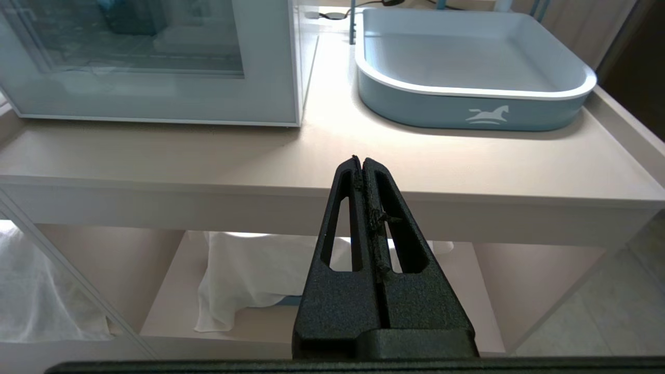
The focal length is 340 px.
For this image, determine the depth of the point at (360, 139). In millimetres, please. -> Estimated at 449 millimetres.
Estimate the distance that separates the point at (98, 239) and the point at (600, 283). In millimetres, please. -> I get 1635 millimetres.
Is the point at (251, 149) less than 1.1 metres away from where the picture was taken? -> yes
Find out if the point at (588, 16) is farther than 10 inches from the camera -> yes
